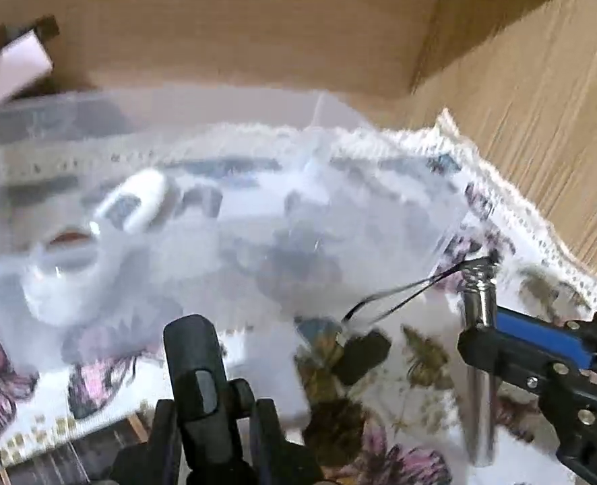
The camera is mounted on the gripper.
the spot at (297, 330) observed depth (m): 0.221
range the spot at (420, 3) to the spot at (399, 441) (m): 0.483
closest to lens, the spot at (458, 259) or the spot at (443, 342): spot at (443, 342)
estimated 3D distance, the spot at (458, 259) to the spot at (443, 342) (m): 0.106
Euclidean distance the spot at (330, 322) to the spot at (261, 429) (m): 0.140
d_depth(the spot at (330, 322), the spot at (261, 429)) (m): 0.137
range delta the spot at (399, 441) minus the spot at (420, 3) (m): -0.254
